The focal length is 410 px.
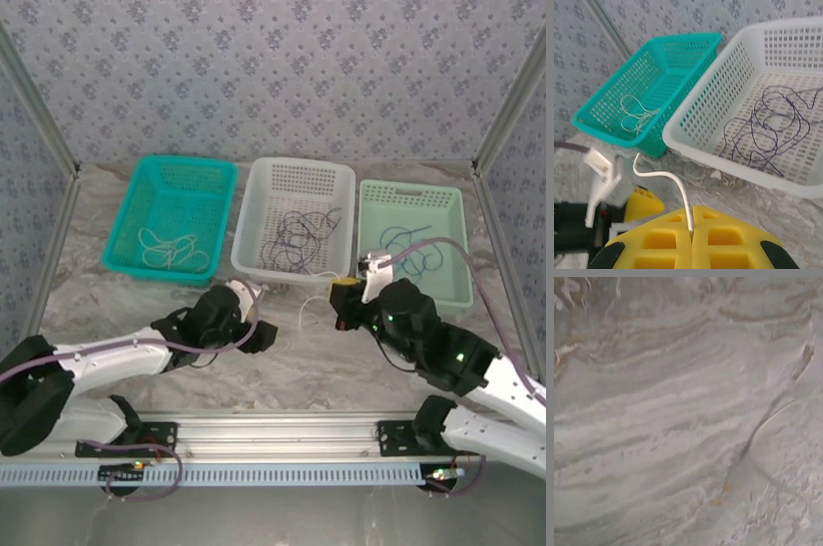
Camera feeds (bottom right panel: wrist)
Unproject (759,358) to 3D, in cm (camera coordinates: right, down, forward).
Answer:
(3.5, -2.6, 19.8)

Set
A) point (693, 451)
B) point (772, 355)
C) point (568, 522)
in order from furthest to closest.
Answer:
1. point (772, 355)
2. point (693, 451)
3. point (568, 522)

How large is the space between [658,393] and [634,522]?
5.5 cm

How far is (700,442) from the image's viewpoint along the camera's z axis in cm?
17.7

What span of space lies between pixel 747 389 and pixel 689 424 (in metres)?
0.04

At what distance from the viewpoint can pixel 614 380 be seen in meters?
0.17

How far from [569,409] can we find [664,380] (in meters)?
0.04

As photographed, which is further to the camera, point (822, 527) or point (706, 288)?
point (706, 288)

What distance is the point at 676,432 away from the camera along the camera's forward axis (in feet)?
0.57

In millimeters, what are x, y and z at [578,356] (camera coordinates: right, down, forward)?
(-47, -24, 174)

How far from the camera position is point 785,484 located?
0.18m

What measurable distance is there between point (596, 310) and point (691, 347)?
0.153ft

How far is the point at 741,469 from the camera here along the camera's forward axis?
17.8cm

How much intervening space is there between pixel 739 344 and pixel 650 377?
0.159 ft

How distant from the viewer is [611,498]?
16.0 centimetres

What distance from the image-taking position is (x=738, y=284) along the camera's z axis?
0.21 metres

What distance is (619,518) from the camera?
158 mm

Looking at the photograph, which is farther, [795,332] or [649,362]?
[795,332]

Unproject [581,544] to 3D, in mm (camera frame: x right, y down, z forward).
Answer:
(-40, 49, 152)

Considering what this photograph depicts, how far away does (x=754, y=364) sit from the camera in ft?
0.64

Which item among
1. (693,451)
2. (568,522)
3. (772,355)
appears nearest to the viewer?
(568,522)

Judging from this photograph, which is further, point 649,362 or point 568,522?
point 649,362
